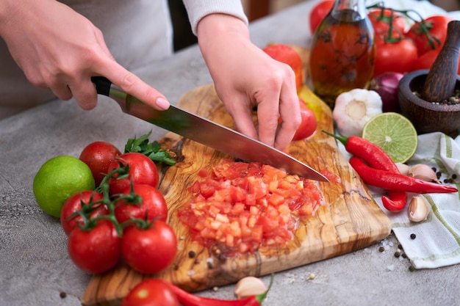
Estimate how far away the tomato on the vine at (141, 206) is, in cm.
37.7
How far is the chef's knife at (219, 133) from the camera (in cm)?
45.7
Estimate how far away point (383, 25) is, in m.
0.631
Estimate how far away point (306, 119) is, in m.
0.510
